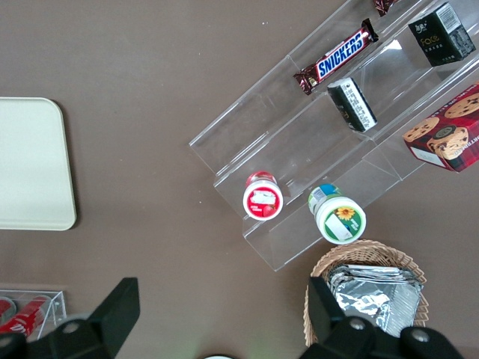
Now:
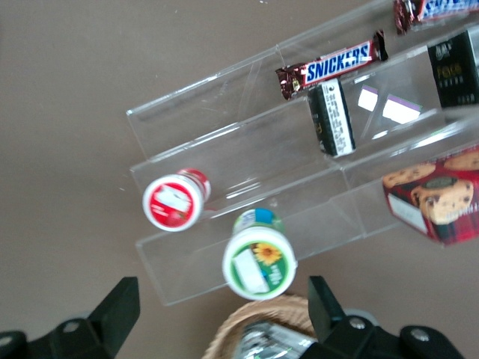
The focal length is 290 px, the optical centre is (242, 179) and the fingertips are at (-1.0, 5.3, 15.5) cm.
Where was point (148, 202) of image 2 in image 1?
[247, 205]
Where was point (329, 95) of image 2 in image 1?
[348, 90]
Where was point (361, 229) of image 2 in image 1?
[397, 176]
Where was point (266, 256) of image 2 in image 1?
[345, 215]
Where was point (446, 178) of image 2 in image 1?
[448, 128]
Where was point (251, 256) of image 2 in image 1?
[336, 218]
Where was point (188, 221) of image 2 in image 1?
[278, 209]
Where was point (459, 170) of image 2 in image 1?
[455, 117]
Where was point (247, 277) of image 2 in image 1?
[337, 231]
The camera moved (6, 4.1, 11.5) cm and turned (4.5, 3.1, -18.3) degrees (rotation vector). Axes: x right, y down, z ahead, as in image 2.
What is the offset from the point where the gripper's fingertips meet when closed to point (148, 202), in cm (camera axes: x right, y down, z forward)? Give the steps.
Match in image 1: (247, 205)
Lens distortion: small
With the camera's turn undone = (247, 205) rotated by (-4.5, -3.1, 18.3) degrees = (219, 226)
Disparity in x = 219 - 148 = 71 px
Pixels from centre = 219 - 242 = -23 px
Depth = (focal length * move right - pixels from centre * move ahead) / disparity = (290 * 6 - (-23) * 11.5) / 71 = (1740 - (-264.5)) / 71 = 2004.5 / 71 = 28.2 cm
Right of the camera = (x - centre x) * depth / focal length = (148 - 242) * 28.2 / 290 = -9.1 cm
Down from the camera = (y - centre y) * depth / focal length = (202 - 179) * 28.2 / 290 = 2.2 cm
Offset = (right, down, depth) - fingertips = (-9.1, 2.2, 28.2) - (-1.0, 5.3, 15.5) = (-8.1, -3.1, 12.7) cm
Between the fingers? no
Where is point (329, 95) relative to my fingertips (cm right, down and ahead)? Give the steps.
Match in image 1: (348, 90)
Lens distortion: small
With the camera's turn undone = (348, 90) rotated by (-4.5, -3.1, 18.3) degrees = (347, 149)
Disparity in y = 149 - 95 = 54 px
Pixels from centre = 149 - 179 = -30 px
Depth = (focal length * move down - pixels from centre * move ahead) / disparity = (290 * 4.1 - (-30) * 11.5) / 54 = (1189 - (-345)) / 54 = 1534 / 54 = 28.4 cm
Right of the camera ~ 8.6 cm
Down from the camera ~ -8.4 cm
Offset = (right, down, depth) - fingertips = (8.6, -8.4, 28.4) - (-1.0, 5.3, 15.5) = (9.6, -13.7, 12.9) cm
Between the fingers? no
